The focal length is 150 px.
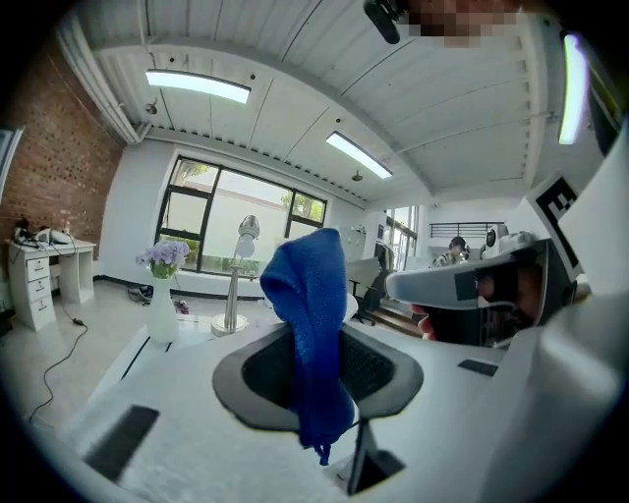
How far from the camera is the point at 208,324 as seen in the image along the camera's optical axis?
460 millimetres

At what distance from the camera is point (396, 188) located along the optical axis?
9.803 feet

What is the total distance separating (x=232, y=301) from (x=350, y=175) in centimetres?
317.0

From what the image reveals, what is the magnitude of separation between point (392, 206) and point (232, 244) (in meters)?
3.806

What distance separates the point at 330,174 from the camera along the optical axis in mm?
3000

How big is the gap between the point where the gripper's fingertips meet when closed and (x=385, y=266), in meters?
4.476

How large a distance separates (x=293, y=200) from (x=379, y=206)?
2299 mm

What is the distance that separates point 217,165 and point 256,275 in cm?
243.1

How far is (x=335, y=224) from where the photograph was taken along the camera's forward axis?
11.975ft

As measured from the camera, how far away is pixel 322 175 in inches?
122.58

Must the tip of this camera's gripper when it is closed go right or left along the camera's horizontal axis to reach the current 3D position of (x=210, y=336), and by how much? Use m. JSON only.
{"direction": "left", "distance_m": 0.355}

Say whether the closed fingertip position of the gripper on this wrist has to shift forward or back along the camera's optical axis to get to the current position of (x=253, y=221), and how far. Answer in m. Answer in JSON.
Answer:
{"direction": "forward", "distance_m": 0.289}

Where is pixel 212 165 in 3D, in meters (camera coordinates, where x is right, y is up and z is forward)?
(-2.026, 1.665, 2.396)

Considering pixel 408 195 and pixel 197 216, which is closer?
pixel 197 216

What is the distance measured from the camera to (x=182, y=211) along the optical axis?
86.79 inches

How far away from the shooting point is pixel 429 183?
2362 mm

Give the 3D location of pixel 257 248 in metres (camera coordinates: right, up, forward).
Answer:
(-1.195, 0.013, 3.036)

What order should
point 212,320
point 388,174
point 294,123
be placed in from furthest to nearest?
point 388,174, point 294,123, point 212,320

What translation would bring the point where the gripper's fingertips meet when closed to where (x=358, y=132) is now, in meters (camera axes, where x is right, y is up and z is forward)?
(0.597, 1.664, 1.583)

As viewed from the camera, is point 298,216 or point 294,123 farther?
point 298,216

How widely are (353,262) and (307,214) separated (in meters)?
1.604

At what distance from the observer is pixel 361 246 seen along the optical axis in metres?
3.533

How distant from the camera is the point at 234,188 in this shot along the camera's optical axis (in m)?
2.704

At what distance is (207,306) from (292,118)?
3.079m

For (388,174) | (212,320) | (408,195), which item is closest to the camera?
(212,320)

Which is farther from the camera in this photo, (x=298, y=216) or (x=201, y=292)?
(x=298, y=216)

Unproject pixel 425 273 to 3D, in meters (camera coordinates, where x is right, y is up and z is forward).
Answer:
(0.078, -0.018, 0.090)
